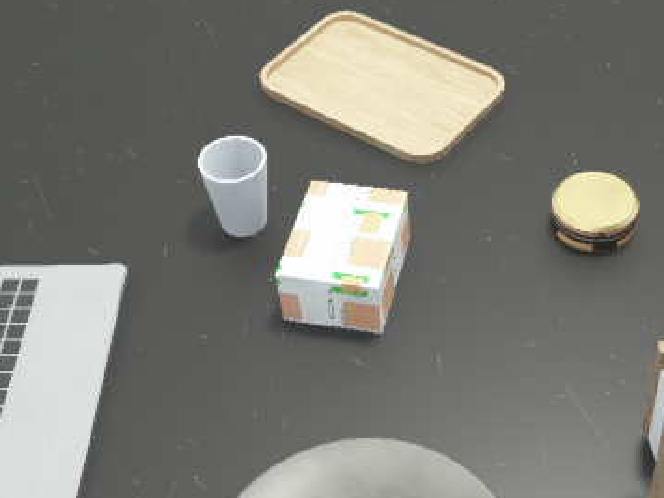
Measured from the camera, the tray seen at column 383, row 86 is 1.4 m away.
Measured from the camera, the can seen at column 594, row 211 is 1.2 m away.
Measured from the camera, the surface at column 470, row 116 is 1.3 m away.
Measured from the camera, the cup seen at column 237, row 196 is 1.2 m away.
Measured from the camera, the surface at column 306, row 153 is 1.3 m away.
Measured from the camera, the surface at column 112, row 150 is 1.3 m away.
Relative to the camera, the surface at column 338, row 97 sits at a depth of 1.4 m.
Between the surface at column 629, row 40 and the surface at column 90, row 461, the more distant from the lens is the surface at column 629, row 40.
